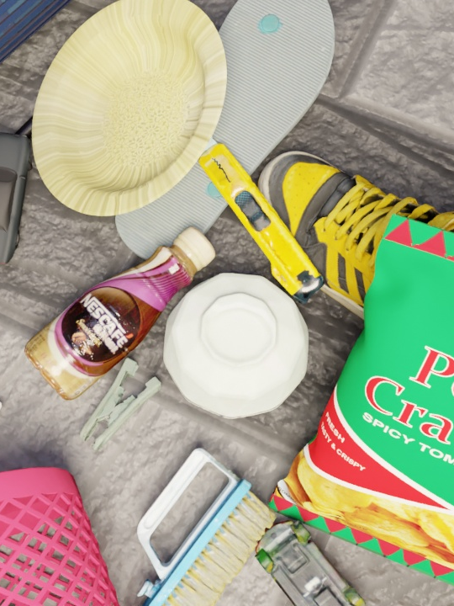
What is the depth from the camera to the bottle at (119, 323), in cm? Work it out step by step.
Edge pixels: (43, 377), (207, 238)
Physical size across the view ≈ 16.9 cm
Size in the image = √((207 - 43)² + (377 - 238)²) = 215 px
Focal length ≈ 770 px
Distance = focal length · physical size / size in the image = 770 · 16.9 / 215 = 60.5 cm
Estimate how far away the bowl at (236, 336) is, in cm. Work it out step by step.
Edge pixels: (235, 273), (235, 419)
Physical size across the view ≈ 11.2 cm
Size in the image = 419 - 273 = 146 px
Distance = focal length · physical size / size in the image = 770 · 11.2 / 146 = 59.1 cm
